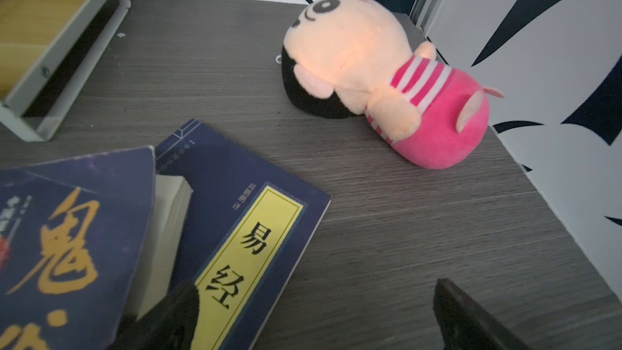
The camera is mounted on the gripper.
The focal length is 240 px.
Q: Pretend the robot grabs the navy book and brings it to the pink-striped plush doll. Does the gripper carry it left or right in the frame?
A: Right.
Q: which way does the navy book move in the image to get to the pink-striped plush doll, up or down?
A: Up.
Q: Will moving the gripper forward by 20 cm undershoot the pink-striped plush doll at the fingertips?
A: No.
